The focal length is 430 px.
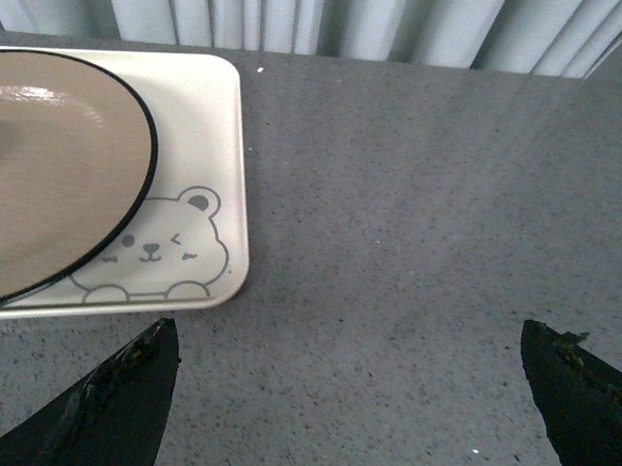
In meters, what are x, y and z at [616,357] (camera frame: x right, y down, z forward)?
(0.228, 0.093, 0.316)

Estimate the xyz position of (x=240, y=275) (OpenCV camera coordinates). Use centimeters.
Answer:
(-5.1, 3.1, 30.4)

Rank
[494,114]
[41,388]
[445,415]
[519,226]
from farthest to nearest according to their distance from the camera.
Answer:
[494,114] → [519,226] → [445,415] → [41,388]

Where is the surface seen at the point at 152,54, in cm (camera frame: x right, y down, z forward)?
(-15.6, -17.5, 41.4)

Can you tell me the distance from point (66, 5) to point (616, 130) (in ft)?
1.940

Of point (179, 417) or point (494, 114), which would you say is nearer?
point (179, 417)

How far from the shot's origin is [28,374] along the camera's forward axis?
25.2 cm

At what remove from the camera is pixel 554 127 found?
461 millimetres

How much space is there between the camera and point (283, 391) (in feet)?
0.880

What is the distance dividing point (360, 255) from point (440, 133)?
6.93 inches

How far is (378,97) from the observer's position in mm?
448

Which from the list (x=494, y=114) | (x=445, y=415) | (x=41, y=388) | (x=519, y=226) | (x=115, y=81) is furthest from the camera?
(x=494, y=114)

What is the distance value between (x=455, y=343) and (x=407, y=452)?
8.4cm

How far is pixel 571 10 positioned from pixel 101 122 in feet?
1.516

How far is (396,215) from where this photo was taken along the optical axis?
1.188 ft

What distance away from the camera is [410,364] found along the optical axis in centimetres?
29.1

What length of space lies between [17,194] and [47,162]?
33mm

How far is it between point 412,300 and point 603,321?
15.5 cm

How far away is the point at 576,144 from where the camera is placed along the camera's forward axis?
17.72 inches

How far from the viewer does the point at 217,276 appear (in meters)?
0.305

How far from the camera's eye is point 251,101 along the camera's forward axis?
41.6 cm

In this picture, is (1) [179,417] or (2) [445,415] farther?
(2) [445,415]
